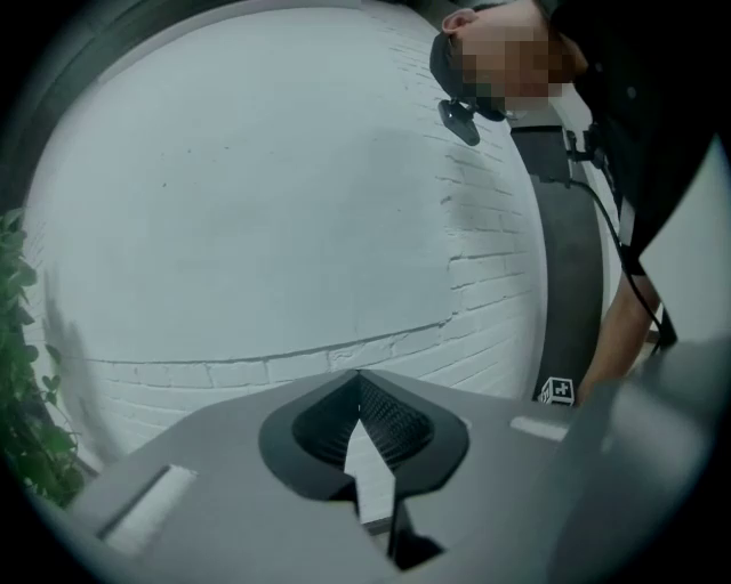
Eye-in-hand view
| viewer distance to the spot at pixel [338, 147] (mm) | 272 |
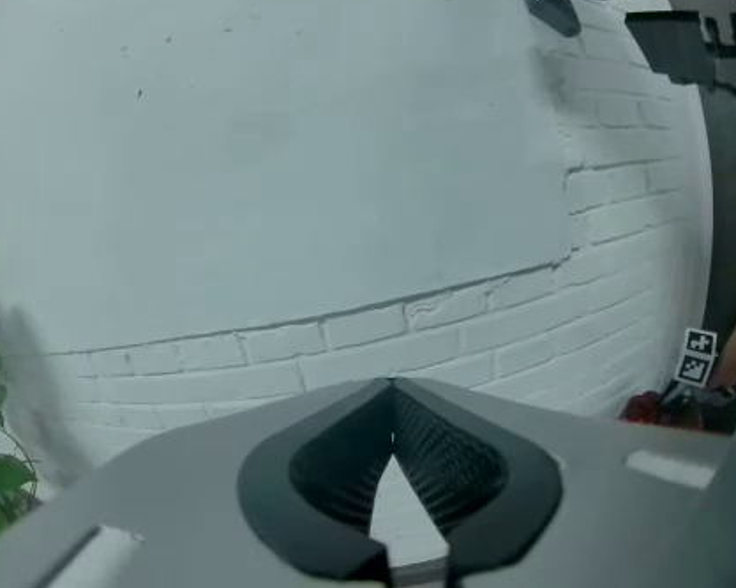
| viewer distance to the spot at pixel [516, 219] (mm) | 315 |
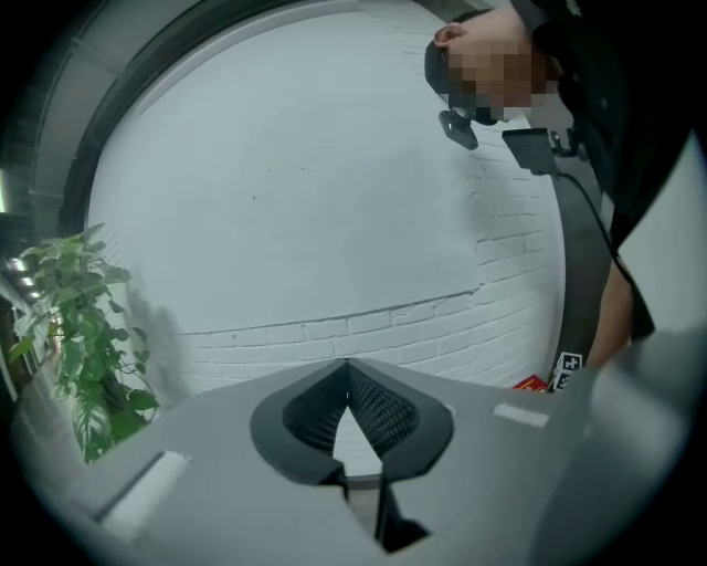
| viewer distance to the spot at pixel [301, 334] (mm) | 439 |
